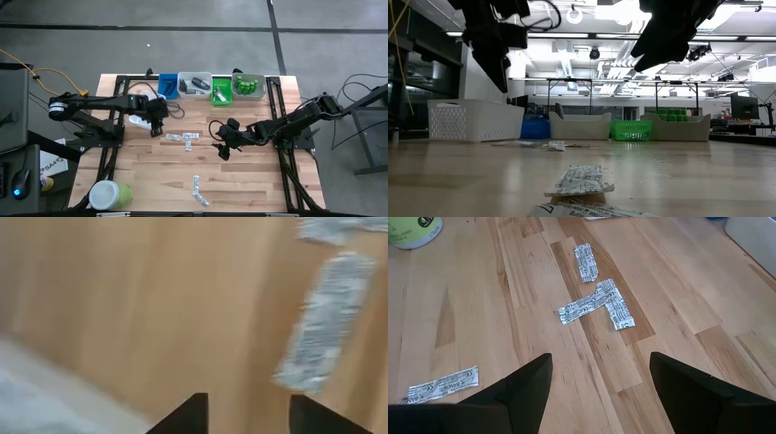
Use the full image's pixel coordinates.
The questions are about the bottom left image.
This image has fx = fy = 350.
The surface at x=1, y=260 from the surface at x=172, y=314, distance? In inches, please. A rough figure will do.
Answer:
4 in
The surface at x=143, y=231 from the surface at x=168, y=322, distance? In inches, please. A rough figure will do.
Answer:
2 in
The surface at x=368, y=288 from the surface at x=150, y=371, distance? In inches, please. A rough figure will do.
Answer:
6 in
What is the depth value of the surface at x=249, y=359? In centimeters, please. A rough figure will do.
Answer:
21 cm
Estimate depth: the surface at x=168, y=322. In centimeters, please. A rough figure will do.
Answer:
22 cm
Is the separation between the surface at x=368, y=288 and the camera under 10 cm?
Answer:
No
